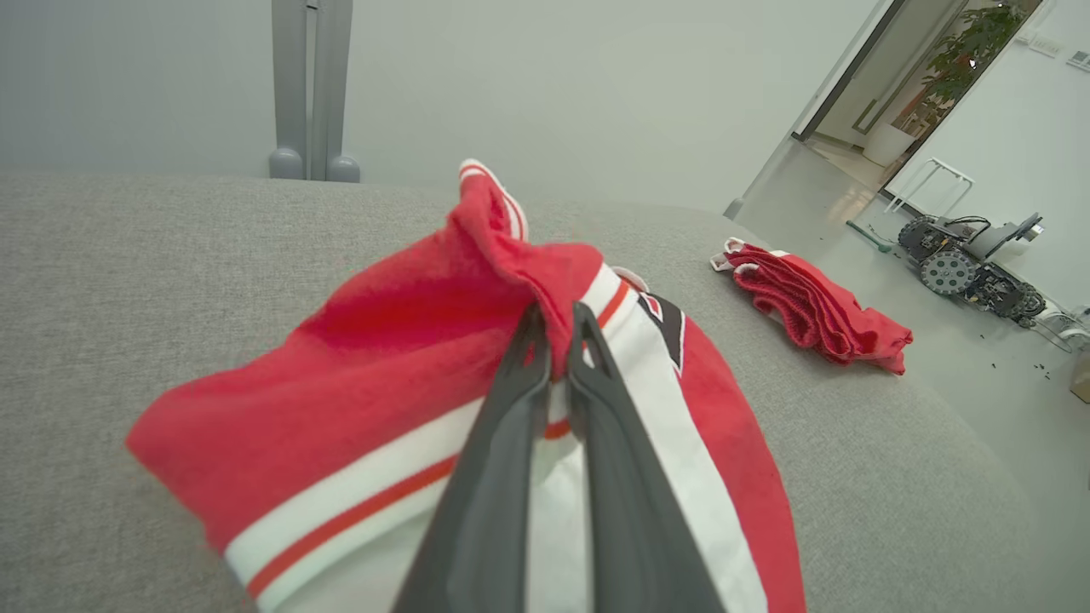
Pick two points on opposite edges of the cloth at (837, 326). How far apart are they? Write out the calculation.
Physical size ~ 20.4 cm
Edges: (724, 251), (905, 371)
Size in pixels = sqrt((905 - 724)**2 + (371 - 251)**2) = 217 px
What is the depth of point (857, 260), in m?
1.98
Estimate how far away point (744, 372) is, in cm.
29.6
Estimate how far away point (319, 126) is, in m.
0.54
